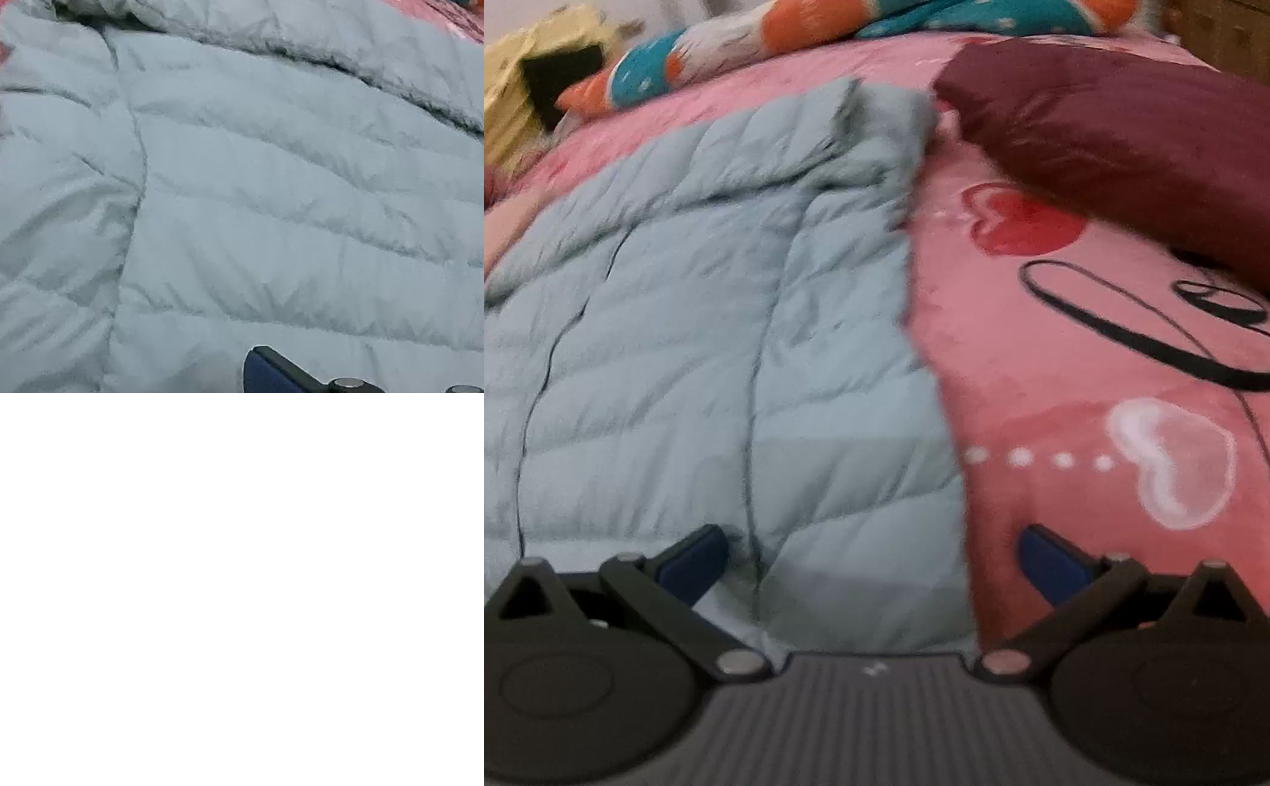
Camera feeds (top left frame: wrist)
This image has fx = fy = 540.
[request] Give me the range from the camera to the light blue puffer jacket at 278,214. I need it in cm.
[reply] 19.8
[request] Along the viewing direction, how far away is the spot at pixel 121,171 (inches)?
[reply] 7.0
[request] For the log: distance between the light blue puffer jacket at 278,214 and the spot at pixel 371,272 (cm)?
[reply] 4.1
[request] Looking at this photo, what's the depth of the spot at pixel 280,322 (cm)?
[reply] 16.8
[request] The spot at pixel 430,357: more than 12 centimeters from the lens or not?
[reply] Yes.
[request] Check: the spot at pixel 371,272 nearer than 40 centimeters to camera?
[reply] Yes.
